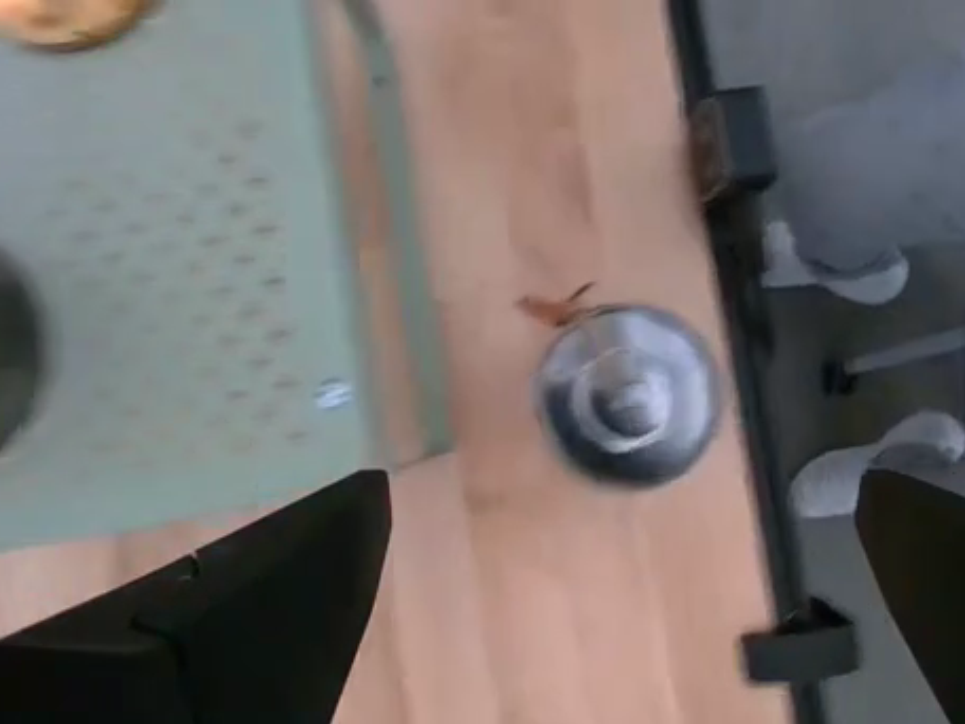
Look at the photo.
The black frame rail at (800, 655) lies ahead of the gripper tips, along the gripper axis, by 18.9 cm.
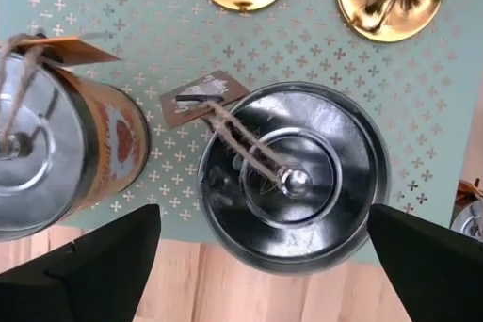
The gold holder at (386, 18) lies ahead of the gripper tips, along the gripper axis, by 11.2 cm.
